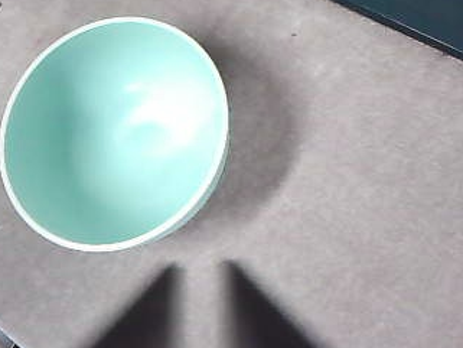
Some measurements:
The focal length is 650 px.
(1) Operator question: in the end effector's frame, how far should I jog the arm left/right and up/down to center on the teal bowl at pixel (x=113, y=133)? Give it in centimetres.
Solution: It's 5.0 cm left and 6.6 cm down.
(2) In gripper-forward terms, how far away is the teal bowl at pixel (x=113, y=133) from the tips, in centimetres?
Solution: It's 24.1 cm.
